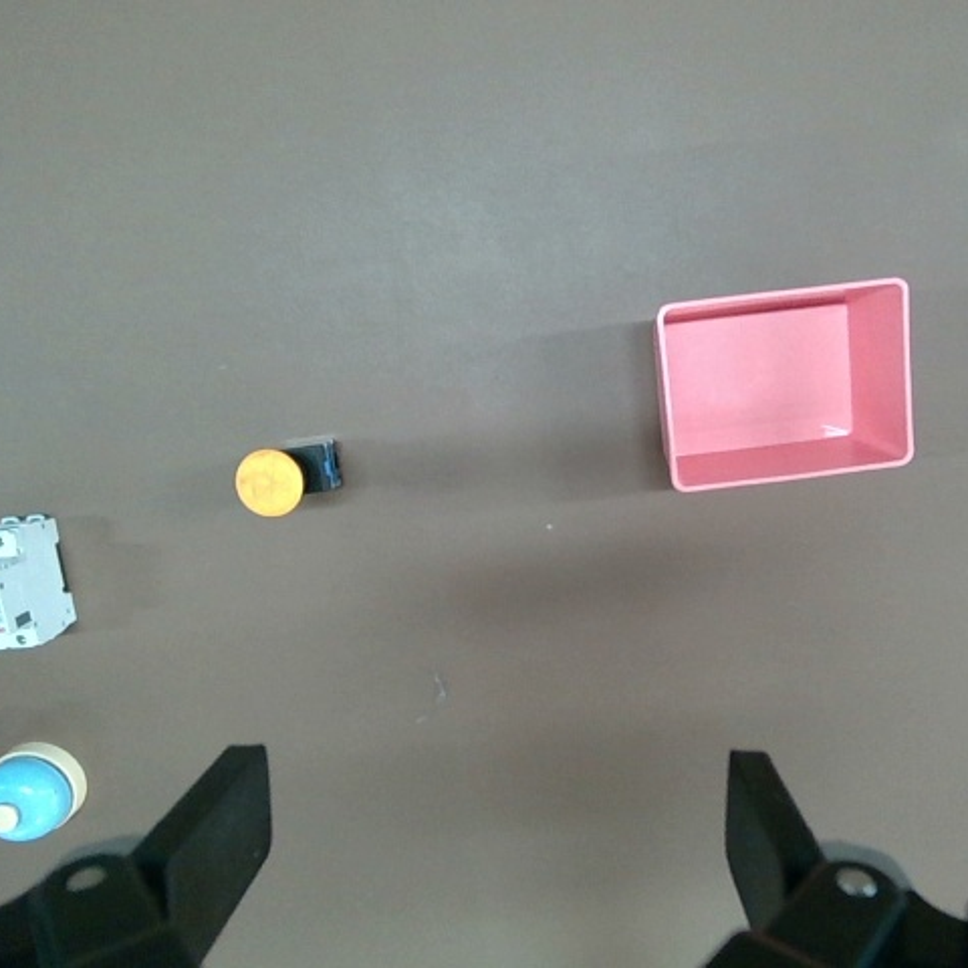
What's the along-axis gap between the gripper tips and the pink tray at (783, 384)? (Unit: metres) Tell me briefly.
Close to 0.365 meters.
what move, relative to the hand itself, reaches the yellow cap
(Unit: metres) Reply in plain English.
0.152 meters to the left, 0.032 meters up and 0.288 meters forward in the hand's frame.
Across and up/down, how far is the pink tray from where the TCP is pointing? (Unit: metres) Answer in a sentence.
Shift 0.164 meters to the right and 0.086 meters up.
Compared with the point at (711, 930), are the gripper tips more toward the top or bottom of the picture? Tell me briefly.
The gripper tips are nearer the top of the picture than the point at (711, 930).
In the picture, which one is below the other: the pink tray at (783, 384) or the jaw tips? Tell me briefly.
In the picture, the jaw tips are below the pink tray at (783, 384).
